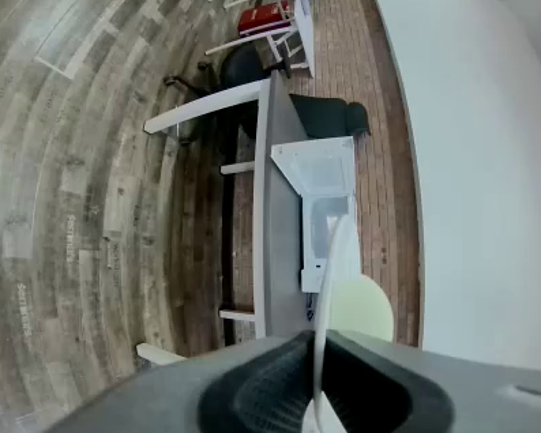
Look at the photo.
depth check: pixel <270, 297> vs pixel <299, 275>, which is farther pixel <299, 275>
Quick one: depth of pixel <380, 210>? 1.25 m
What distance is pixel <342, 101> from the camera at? 1.40 m
